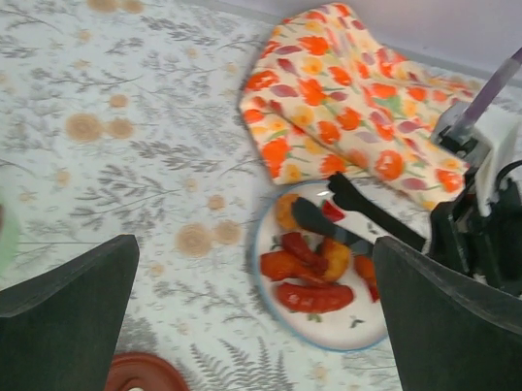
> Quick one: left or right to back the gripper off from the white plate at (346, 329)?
left
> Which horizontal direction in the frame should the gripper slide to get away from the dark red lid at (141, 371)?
right
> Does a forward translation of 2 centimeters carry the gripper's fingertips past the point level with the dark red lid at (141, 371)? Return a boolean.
false
